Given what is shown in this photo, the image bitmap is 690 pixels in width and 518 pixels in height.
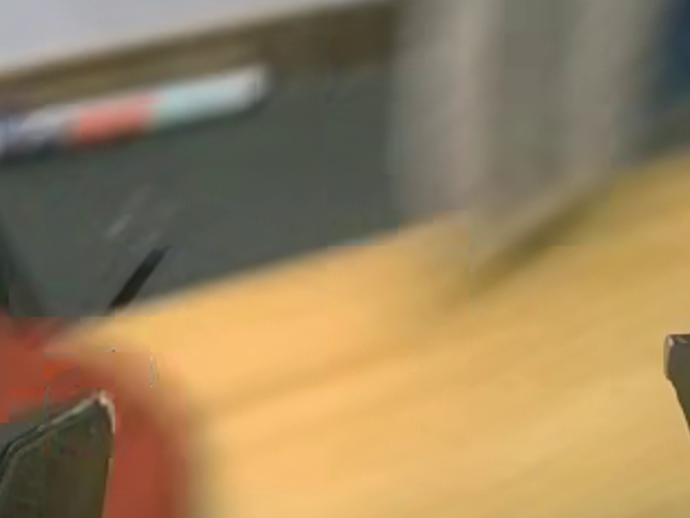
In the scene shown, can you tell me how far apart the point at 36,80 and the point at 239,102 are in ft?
0.767

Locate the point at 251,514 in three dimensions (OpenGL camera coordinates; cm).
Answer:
(-2.0, -5.5, -18.4)

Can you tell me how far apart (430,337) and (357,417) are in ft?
0.089

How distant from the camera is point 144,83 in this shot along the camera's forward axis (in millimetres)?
1060

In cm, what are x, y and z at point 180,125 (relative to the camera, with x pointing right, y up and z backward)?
(-19.2, 15.5, -104.1)

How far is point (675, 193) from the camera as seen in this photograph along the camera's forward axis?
0.766 ft

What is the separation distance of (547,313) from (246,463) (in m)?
0.080

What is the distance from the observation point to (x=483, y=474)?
0.189 meters

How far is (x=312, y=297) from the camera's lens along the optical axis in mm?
215

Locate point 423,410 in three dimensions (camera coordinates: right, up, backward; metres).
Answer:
(0.018, -0.034, -0.198)

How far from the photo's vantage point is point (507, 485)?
0.187 m

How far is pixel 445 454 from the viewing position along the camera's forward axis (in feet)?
0.629

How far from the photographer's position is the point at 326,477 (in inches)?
7.43

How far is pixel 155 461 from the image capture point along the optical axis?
0.189m

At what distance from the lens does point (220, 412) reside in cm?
19.8
